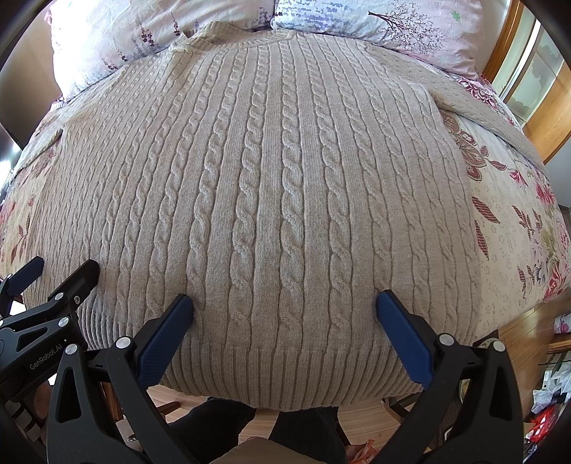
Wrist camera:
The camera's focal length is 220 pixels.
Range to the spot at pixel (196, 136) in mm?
About 140 mm.
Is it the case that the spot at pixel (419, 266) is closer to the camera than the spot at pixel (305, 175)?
Yes.
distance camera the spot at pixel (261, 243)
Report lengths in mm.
About 106 mm.
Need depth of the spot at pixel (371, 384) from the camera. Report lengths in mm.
About 86 mm.
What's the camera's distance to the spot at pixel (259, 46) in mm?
About 216 mm.
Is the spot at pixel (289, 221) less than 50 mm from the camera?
No.
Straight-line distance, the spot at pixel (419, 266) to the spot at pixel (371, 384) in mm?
About 67 mm.
